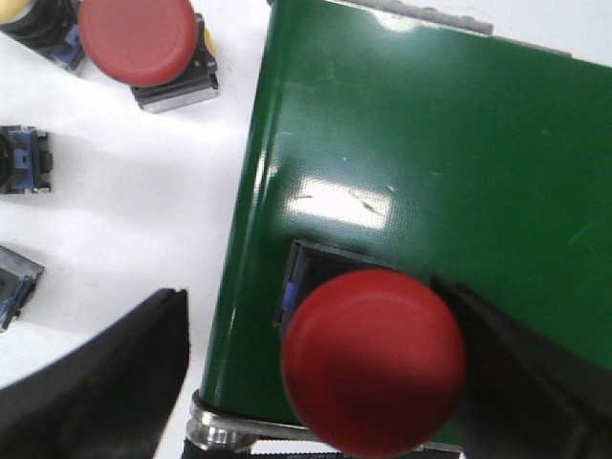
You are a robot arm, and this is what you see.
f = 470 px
<question>Report the depth value at pixel (38, 22). Answer in metres. Digits only.</question>
<answer>0.180</answer>
<question>How much farther away does pixel (176, 277) sit than pixel (430, 425) (metres)? Digits only.</question>
<answer>0.137</answer>
<question>Find the real distance, not the image one, between pixel (176, 277) and pixel (76, 194). Answer in metres. Digits only.</question>
<answer>0.063</answer>
<question>Q: distance between pixel (232, 288) and pixel (430, 425) (metres)? Digits only.</question>
<answer>0.091</answer>
